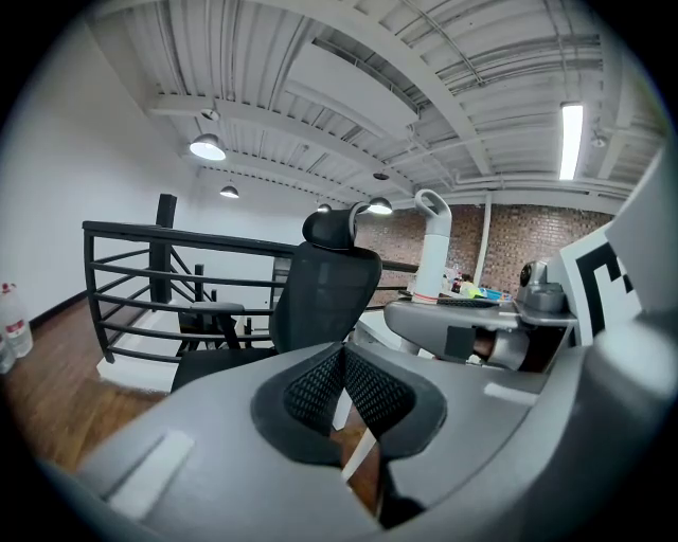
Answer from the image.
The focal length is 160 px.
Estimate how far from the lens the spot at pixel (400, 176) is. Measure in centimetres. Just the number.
340.1
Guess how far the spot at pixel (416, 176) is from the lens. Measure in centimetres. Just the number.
329.7
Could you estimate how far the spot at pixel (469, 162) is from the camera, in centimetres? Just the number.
209.7
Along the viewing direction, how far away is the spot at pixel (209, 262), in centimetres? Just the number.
412.8
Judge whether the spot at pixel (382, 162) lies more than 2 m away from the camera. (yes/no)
Yes.
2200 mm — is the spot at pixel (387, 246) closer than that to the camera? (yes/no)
No.
